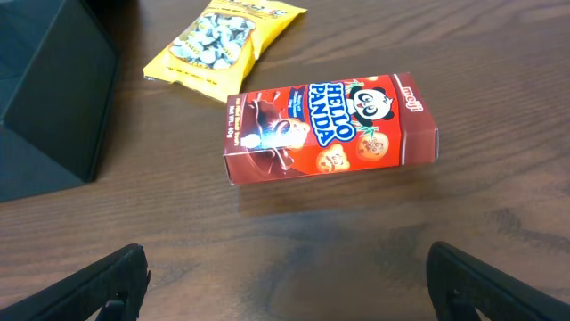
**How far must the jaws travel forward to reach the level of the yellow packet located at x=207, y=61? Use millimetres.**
Around 221 mm to go.

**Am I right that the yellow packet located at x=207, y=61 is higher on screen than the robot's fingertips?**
Yes.

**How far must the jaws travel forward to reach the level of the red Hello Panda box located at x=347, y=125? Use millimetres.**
Around 112 mm to go.

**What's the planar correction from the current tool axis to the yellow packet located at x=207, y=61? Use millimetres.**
Shift 74 mm to the left and 42 mm up.

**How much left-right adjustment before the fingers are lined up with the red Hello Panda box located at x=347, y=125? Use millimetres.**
43 mm to the right, approximately.

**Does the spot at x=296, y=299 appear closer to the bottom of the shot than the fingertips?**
Yes.

